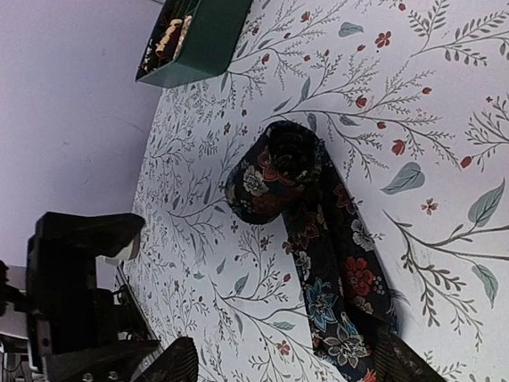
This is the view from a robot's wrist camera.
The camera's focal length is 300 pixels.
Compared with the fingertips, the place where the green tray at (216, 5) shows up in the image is higher.
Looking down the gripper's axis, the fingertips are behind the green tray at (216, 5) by 40.0 centimetres.
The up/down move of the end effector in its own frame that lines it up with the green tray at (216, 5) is 17.4 centimetres up.
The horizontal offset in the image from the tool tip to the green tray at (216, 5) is 9.6 centimetres to the left.
